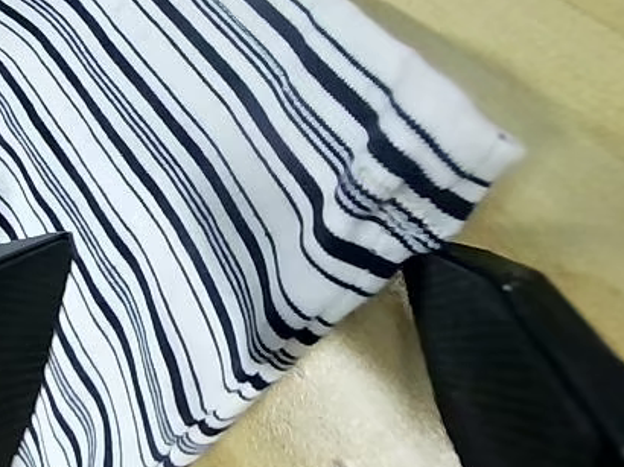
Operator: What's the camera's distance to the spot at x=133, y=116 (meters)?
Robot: 0.123m
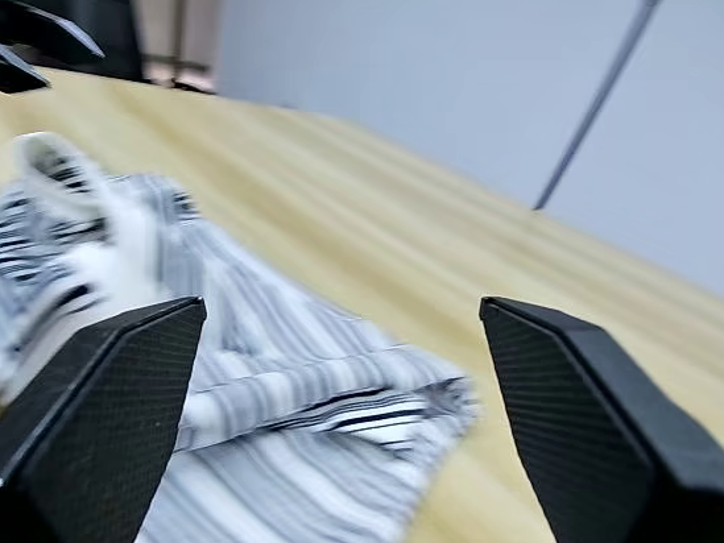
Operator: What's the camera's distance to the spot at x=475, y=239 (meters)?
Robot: 0.550m
